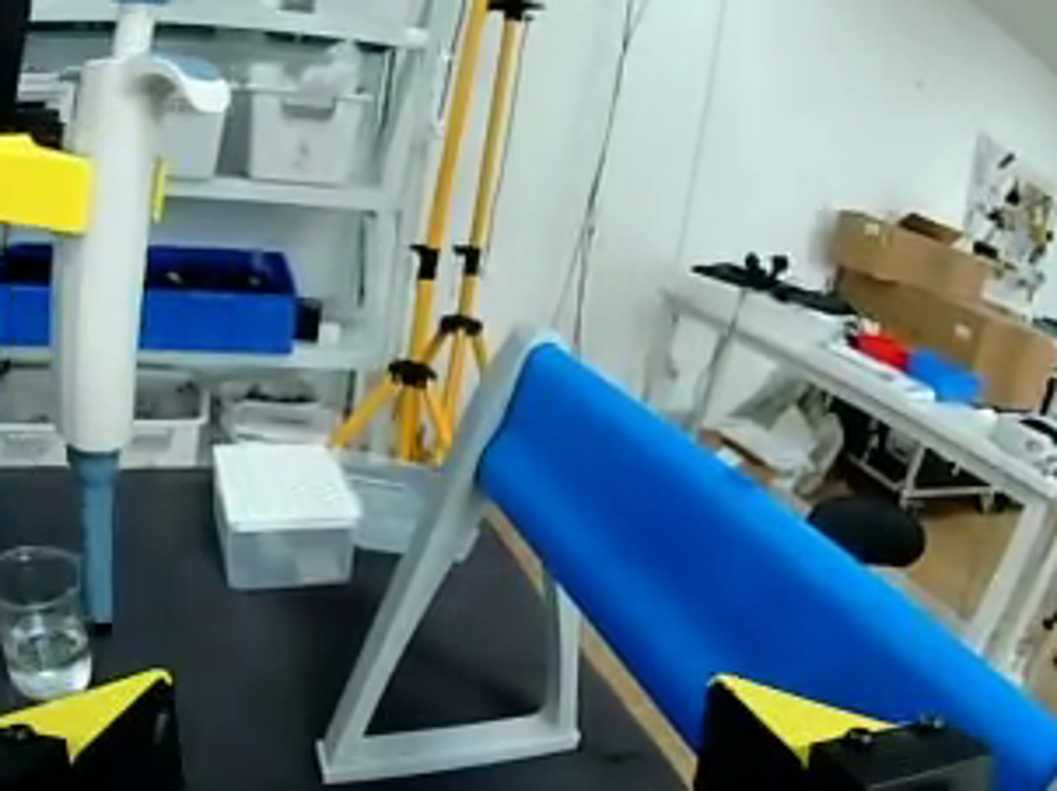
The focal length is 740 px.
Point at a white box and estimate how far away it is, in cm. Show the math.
Location: (285, 509)
Endpoints: (218, 518), (358, 518)
Span in the image = 358 - 218 = 140 px
True span ≈ 10.8 cm
Depth = focal length * true span / span in the image = 740 * 10.8 / 140 = 57.1 cm
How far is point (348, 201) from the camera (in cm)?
174.5
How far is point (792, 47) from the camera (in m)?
2.539
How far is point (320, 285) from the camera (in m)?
2.333
